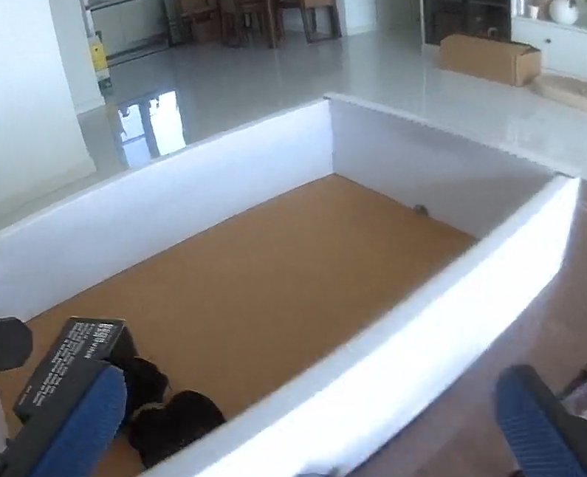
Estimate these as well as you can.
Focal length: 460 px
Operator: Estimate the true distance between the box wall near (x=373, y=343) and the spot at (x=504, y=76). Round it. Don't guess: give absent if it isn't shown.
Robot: 2.8 m
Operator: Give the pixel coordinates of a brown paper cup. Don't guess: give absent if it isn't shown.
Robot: absent
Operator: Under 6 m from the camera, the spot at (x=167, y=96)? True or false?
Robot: True
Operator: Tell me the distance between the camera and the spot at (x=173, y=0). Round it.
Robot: 4.8 m
